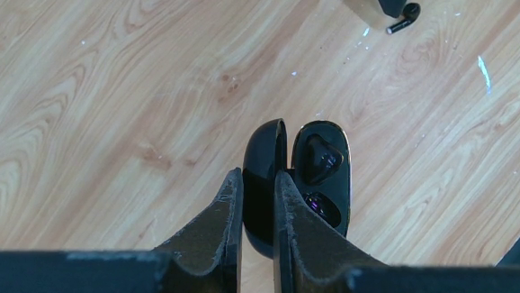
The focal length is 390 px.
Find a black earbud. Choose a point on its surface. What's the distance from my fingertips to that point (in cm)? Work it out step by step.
Where the fingertips would meet: pixel (260, 179), depth: about 14.9 cm
Black earbud: pixel (412, 13), depth: about 32.5 cm
Ahead = object depth - fingertip depth = 32.5 - 14.9 = 17.6 cm
Right of the fingertips: about 12.6 cm
Down from the fingertips: about -11.8 cm
Total distance = sqrt(ahead^2 + right^2 + down^2) = sqrt(17.6^2 + 12.6^2 + (-11.8)^2) = 24.7 cm
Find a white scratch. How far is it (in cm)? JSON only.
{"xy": [480, 62], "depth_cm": 32.9}
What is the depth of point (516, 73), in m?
0.328
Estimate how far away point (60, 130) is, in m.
0.337
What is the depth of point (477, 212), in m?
0.329
